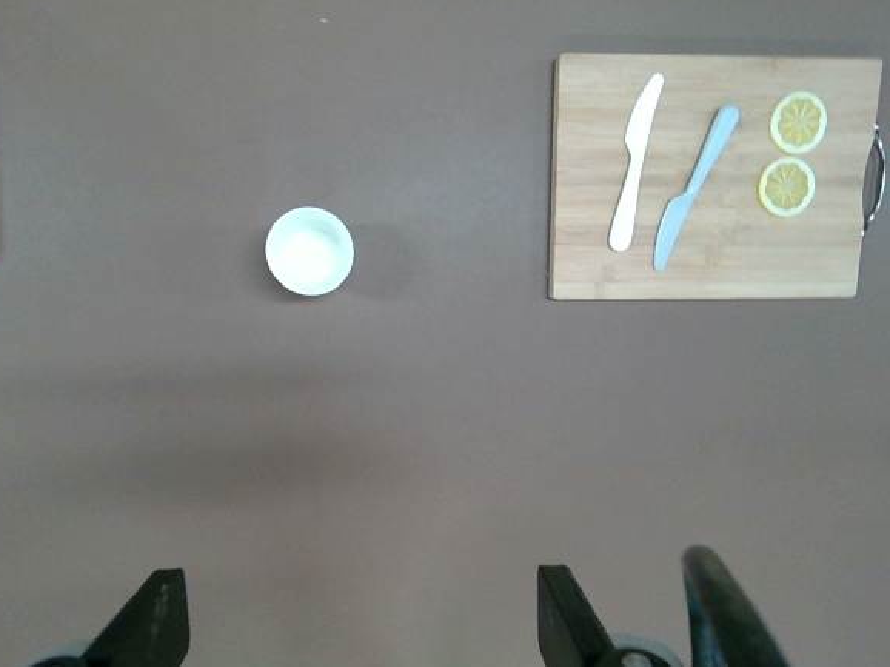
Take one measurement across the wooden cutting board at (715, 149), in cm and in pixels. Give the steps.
Real size ≈ 23.8 cm
Opposite edges: (714, 297), (717, 57)
Size in the image = √((717 - 714)² + (297 - 57)²) = 240 px
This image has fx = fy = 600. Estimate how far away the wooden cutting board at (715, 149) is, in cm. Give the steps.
Distance = focal length · real size / size in the image = 600 · 23.8 / 240 = 59.5 cm
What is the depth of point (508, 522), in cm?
65.5
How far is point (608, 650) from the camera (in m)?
0.112
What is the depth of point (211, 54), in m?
0.570
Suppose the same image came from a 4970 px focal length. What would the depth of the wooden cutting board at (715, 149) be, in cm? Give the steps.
Distance = focal length · real size / size in the image = 4970 · 23.8 / 240 = 492.9 cm
